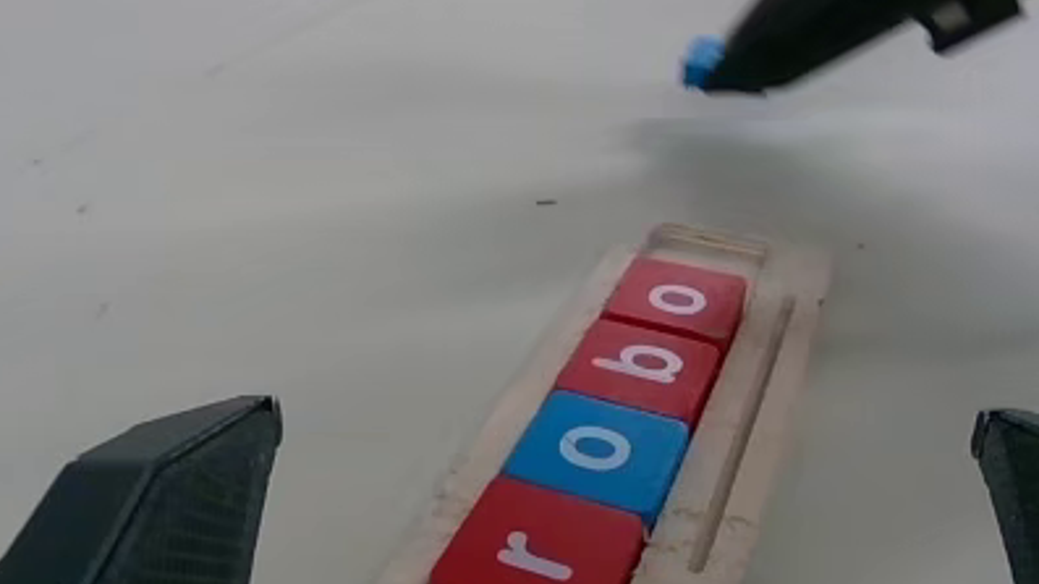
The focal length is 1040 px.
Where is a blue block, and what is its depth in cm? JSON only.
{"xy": [605, 454], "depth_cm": 19.7}
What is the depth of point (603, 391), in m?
0.216
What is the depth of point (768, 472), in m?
0.202
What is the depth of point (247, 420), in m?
0.093
